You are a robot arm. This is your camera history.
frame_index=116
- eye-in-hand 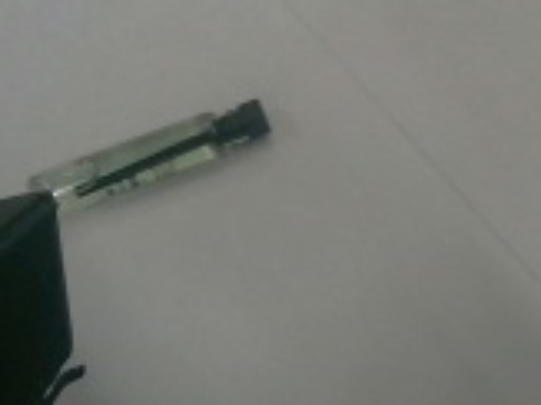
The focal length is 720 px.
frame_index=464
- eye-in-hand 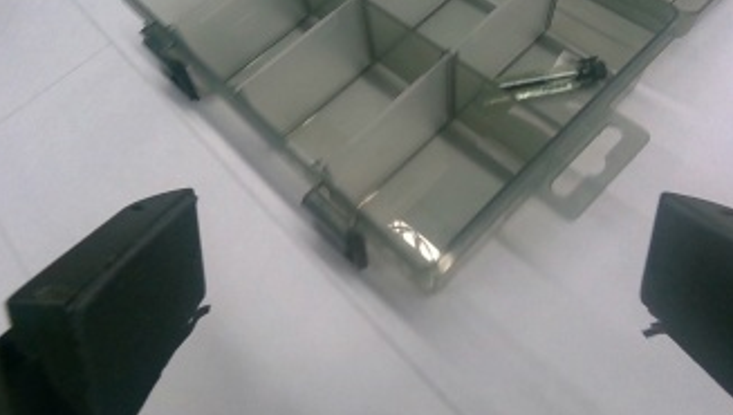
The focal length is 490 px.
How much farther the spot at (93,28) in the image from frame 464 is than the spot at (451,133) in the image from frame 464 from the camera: 2.6 inches.
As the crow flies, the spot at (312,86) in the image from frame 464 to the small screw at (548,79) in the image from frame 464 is 4.0 inches.
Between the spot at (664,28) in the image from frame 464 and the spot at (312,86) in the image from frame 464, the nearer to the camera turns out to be the spot at (664,28) in the image from frame 464.
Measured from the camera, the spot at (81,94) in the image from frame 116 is 6.8 inches away.
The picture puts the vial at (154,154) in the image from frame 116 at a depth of 6.2 inches.
